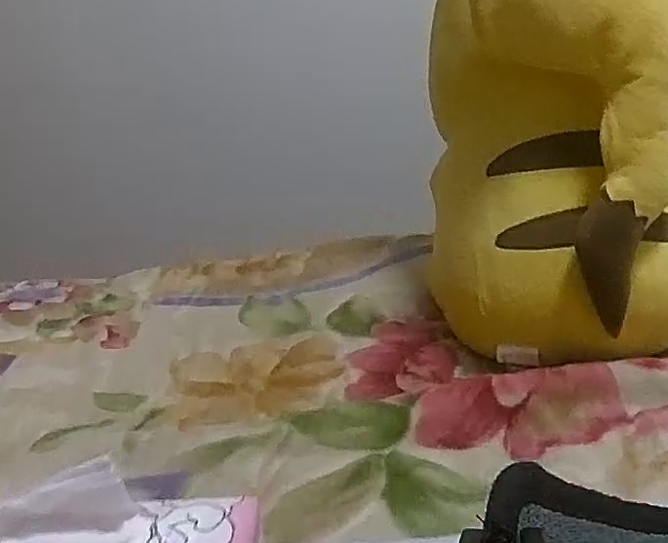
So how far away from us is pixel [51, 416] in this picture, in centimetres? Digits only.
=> 53.0
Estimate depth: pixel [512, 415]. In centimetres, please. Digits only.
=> 46.7
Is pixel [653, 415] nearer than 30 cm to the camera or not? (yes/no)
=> No
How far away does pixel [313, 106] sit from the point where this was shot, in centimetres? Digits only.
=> 151.4
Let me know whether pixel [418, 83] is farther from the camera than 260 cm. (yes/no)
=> No
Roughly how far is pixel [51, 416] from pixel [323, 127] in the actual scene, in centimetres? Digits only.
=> 109.2
